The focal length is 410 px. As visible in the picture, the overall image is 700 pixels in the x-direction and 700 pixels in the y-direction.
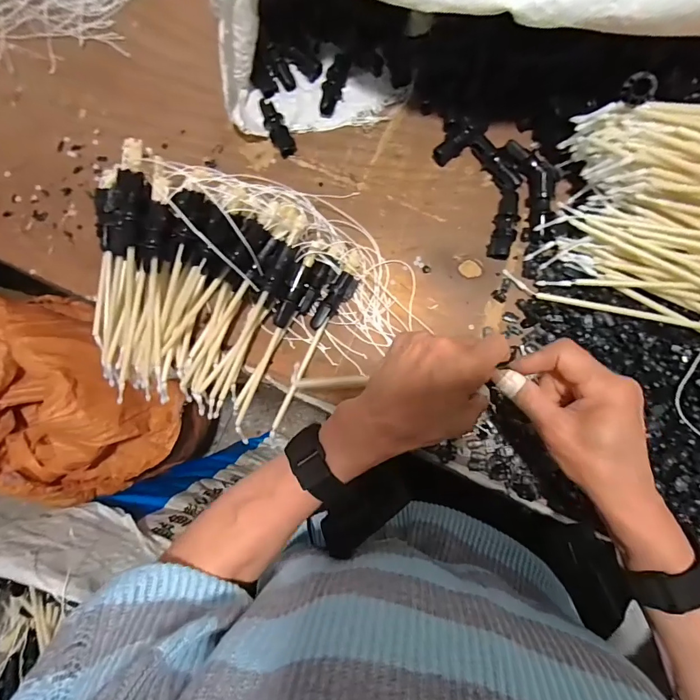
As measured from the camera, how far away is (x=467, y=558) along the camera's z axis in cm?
35.0

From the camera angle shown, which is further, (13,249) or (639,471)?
(13,249)

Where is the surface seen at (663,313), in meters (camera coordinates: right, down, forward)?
(0.294, -0.034, 0.386)

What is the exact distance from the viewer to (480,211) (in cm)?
43.7

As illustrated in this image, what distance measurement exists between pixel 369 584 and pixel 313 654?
0.048 metres

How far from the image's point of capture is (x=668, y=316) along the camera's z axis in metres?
0.384

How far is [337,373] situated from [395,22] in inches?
15.18

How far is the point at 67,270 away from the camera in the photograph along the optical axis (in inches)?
19.01

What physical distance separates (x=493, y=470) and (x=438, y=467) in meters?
0.051

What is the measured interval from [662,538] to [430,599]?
0.151m

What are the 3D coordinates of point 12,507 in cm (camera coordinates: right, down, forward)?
(-100.3, 46.9, 122.1)

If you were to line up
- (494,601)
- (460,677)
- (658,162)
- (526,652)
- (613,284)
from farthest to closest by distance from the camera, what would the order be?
(613,284) > (658,162) > (494,601) > (526,652) > (460,677)

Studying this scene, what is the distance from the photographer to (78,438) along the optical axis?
0.631 m

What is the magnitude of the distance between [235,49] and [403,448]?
0.428m

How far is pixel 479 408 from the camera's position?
11.90 inches

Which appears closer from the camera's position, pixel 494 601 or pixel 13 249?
pixel 494 601

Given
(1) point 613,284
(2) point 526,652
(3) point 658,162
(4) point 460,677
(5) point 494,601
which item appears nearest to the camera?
(4) point 460,677

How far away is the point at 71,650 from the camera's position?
0.227 meters

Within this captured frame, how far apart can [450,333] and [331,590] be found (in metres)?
0.274

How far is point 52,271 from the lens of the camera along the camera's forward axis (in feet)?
1.589

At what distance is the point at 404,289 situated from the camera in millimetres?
435

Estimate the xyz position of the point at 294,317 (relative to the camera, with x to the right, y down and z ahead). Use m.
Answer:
(-0.059, -0.034, 0.432)

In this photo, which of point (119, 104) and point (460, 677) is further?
point (119, 104)
